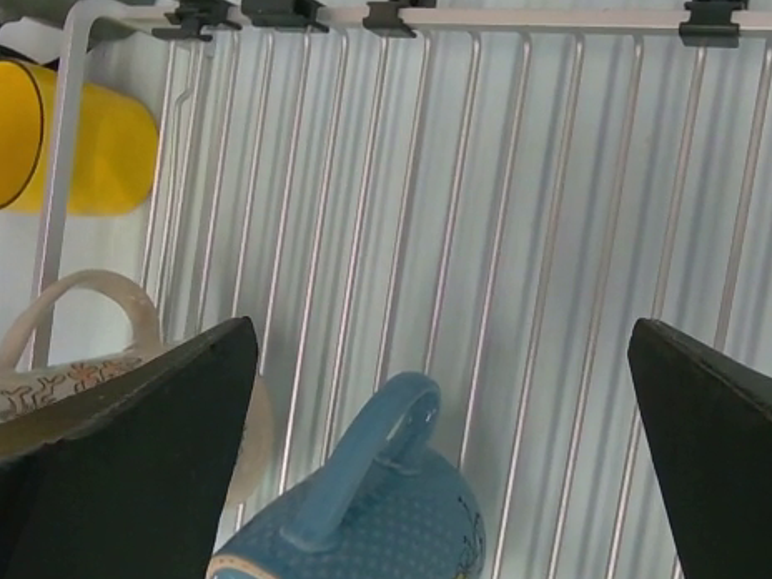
1. If the blue mug @ (363, 559) stays put, which way does the yellow mug @ (4, 115) go to reach it, right or left?
right
2. Looking at the blue mug @ (363, 559), would the yellow mug @ (4, 115) have to come closer to the camera or go farther from it to end up there?
closer
3. Which vertical direction in the image is the yellow mug @ (4, 115) from the blue mug @ (363, 559)? Answer up or down.
up
